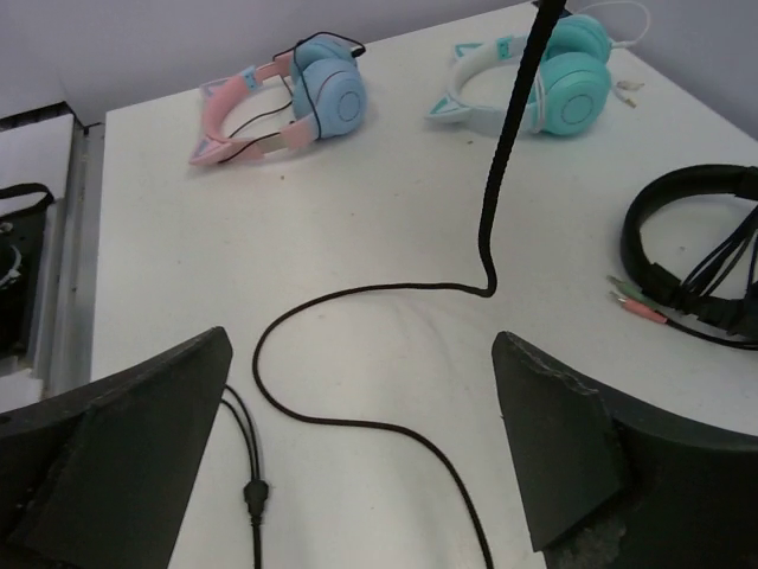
Would the teal headphones at (572, 83) appear on the left or right if this photo were shown mirrored?
Options: right | left

left

In standard pixel coordinates, does the pink headphones at (322, 68) have a smaller x-coordinate than the teal headphones at (572, 83)?
Options: yes | no

yes

